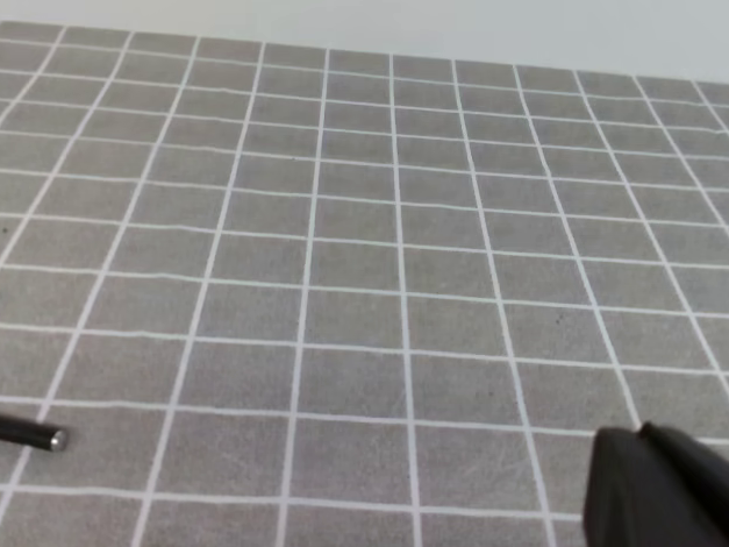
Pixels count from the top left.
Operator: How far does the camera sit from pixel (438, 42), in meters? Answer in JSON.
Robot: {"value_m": 0.599}
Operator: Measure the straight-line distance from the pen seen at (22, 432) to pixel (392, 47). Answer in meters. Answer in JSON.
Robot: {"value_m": 0.443}
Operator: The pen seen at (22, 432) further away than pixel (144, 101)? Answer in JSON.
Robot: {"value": false}
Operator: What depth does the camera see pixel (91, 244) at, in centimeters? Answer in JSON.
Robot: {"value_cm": 35.8}
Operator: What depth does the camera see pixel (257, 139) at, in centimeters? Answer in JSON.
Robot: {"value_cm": 46.9}
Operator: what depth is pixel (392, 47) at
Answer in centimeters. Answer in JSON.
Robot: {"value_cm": 59.8}
